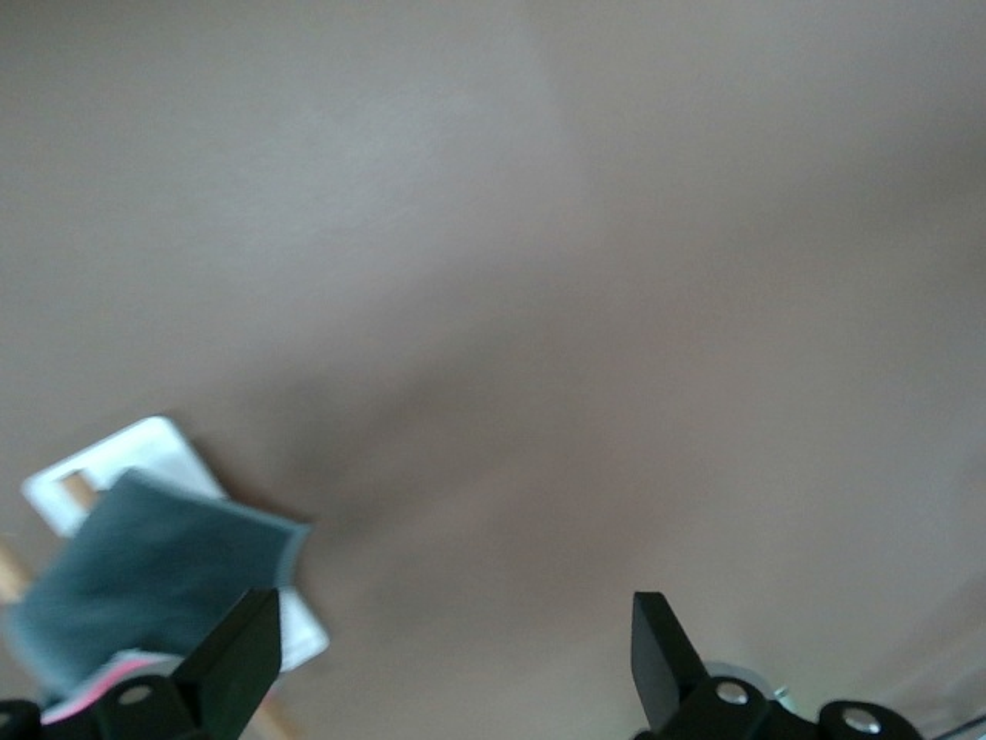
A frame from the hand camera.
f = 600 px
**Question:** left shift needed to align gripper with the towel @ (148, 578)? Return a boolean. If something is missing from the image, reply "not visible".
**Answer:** true

